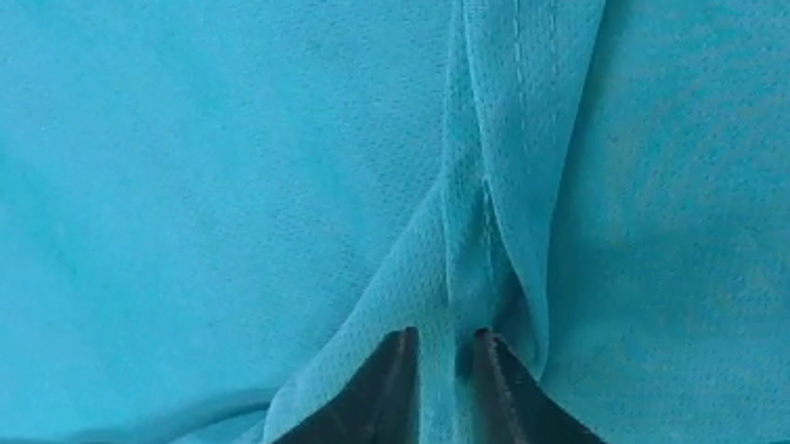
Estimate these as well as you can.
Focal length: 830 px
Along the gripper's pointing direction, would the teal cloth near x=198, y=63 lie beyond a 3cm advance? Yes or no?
yes
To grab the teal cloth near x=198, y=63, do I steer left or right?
left
